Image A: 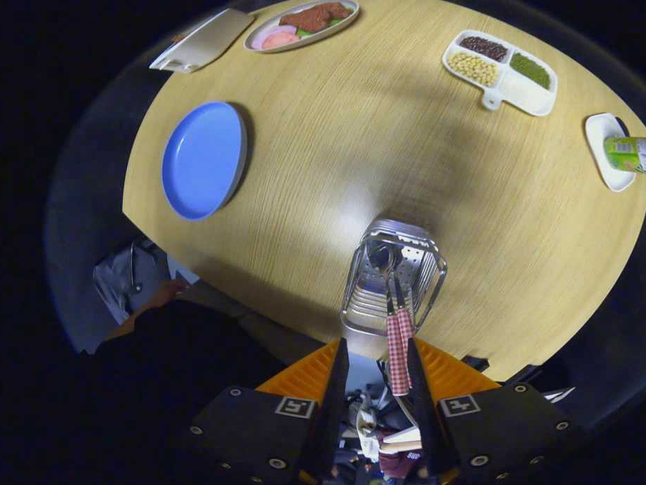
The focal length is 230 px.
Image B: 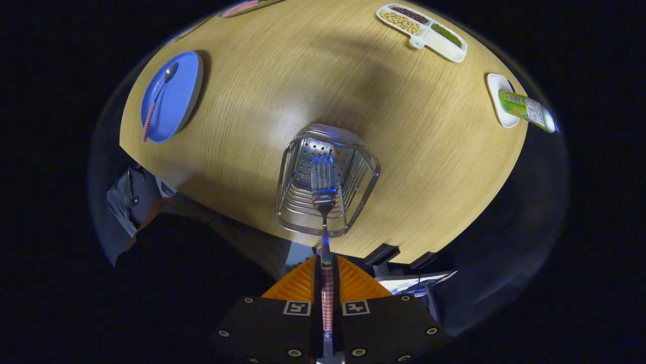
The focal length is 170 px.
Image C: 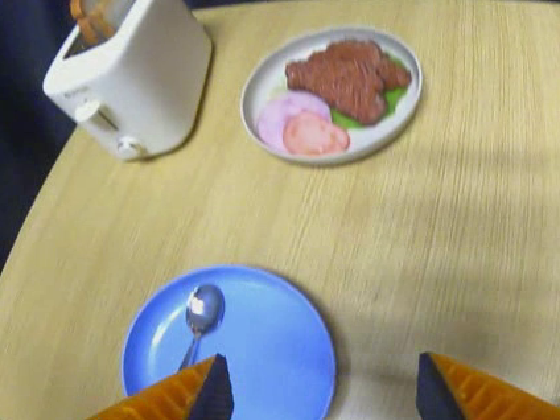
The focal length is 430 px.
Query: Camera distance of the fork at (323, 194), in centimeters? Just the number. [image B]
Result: 16.5
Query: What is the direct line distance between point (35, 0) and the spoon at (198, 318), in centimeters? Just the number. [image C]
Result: 80.0
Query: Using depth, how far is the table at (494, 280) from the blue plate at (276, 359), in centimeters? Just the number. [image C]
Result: 19.2
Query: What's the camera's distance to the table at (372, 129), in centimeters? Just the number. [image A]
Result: 22.7
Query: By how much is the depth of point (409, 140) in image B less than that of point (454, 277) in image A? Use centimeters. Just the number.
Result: 4.3
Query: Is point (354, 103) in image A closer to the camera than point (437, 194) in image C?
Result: yes
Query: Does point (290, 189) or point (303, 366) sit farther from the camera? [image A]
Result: point (290, 189)
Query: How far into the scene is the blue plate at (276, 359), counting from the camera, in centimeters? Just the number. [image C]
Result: 33.9
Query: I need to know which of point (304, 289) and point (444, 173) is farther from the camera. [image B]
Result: point (444, 173)
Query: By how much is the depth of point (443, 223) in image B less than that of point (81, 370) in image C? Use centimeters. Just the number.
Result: 12.5
